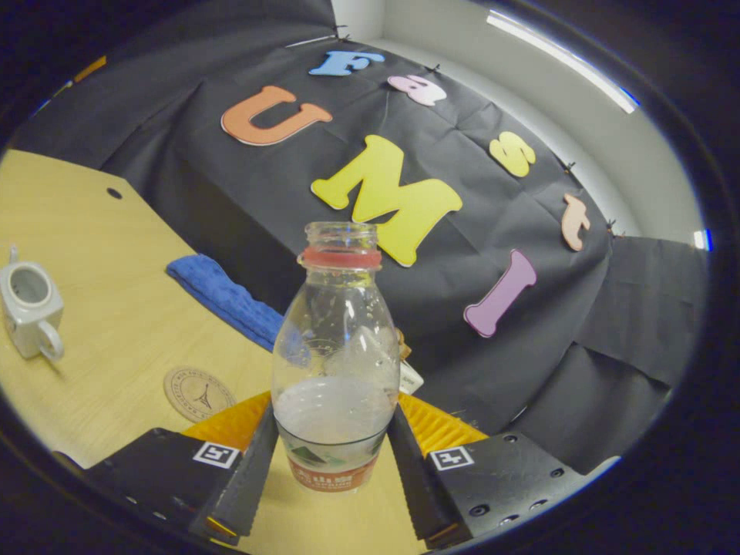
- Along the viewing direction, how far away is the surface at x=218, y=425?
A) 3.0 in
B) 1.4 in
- A
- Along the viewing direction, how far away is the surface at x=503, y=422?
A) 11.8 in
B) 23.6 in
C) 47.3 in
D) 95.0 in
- B
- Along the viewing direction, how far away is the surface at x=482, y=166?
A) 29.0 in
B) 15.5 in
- A
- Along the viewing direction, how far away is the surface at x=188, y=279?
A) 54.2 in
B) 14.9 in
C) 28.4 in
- B
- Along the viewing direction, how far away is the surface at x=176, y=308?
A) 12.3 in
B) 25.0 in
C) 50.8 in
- A
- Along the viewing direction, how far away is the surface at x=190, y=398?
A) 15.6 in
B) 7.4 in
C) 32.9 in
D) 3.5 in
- B
